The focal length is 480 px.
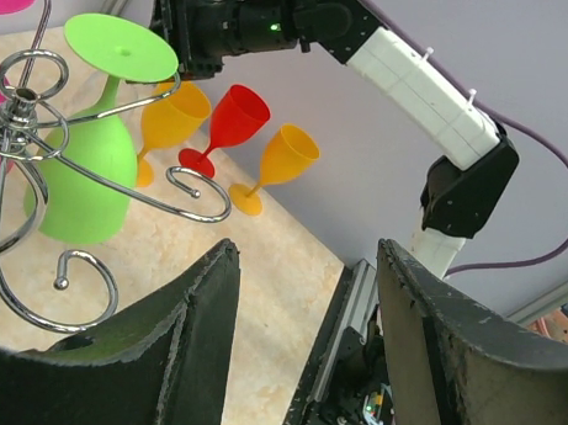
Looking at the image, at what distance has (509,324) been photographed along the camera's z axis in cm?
8.3

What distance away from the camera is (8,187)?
0.608m

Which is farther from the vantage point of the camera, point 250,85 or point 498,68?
point 250,85

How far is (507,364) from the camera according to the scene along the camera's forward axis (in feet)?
0.168

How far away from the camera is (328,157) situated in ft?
3.159

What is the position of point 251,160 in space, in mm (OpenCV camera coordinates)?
(-65, -107, 989)

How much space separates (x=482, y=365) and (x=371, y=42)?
45.1cm

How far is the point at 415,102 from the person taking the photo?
490 millimetres

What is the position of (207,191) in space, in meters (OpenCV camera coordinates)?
(-0.134, -0.038, 0.859)

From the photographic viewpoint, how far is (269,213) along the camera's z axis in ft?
3.072

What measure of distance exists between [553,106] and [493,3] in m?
0.200

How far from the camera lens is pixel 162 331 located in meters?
0.081

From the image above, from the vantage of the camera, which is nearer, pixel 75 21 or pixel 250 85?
pixel 75 21

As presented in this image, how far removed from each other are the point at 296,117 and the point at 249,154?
123mm

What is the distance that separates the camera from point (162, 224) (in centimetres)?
73.9

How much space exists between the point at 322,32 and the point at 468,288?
706mm

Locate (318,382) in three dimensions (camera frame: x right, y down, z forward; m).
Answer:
(0.053, 0.256, 0.738)

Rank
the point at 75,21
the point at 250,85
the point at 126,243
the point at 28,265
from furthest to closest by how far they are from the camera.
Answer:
the point at 250,85
the point at 126,243
the point at 28,265
the point at 75,21

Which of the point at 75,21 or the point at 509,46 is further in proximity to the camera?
the point at 509,46

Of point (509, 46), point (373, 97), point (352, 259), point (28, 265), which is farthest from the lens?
point (352, 259)

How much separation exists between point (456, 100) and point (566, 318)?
1.115 meters

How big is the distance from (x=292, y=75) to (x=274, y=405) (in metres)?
0.578

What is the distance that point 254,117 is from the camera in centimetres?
82.8
